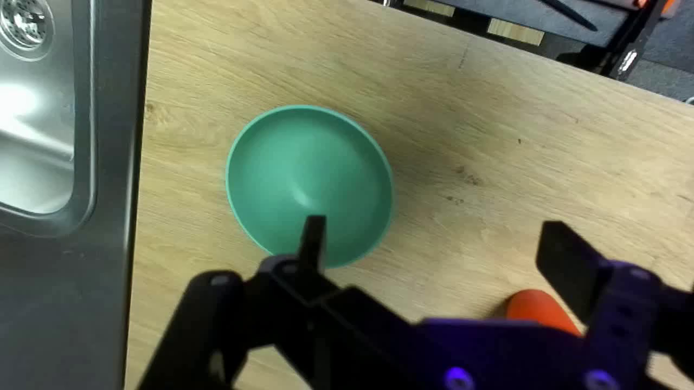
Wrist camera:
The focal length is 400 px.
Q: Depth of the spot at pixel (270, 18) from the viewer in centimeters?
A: 36.4 centimetres
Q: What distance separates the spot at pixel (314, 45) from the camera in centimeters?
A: 36.5 centimetres
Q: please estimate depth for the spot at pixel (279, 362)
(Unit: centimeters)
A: 51.6 centimetres
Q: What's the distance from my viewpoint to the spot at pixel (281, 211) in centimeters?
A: 40.0 centimetres
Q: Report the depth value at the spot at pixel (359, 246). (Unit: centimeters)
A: 36.5 centimetres
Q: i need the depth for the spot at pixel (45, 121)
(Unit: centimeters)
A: 45.9 centimetres
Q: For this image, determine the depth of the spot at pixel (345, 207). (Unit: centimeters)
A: 40.2 centimetres
